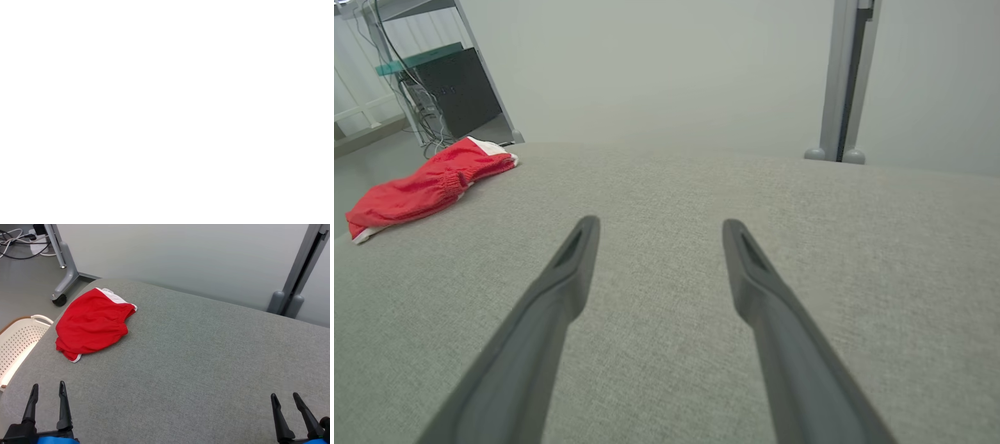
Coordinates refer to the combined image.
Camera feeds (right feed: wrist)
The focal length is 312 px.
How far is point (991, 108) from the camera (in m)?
0.45
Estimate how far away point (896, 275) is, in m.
0.21
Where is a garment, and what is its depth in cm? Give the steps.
Location: (430, 185)
Endpoints: (419, 168), (441, 209)
Size in the image = √((441 − 419)² + (209 − 168)²) = 47 px
Physical size ≈ 6.2 cm
Distance from the camera = focal length × physical size ÷ size in the image = 312 × 6.2 ÷ 47 = 41.2 cm
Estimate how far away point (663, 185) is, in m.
0.36
